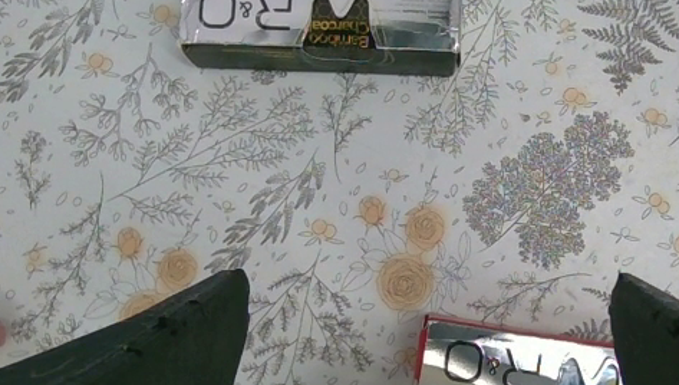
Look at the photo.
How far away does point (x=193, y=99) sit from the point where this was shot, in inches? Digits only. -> 18
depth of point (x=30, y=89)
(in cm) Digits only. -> 48
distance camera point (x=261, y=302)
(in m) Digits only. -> 0.44
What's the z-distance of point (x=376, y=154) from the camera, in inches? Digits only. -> 17
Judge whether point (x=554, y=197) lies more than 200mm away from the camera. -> Yes
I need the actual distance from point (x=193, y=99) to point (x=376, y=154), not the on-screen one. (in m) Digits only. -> 0.14
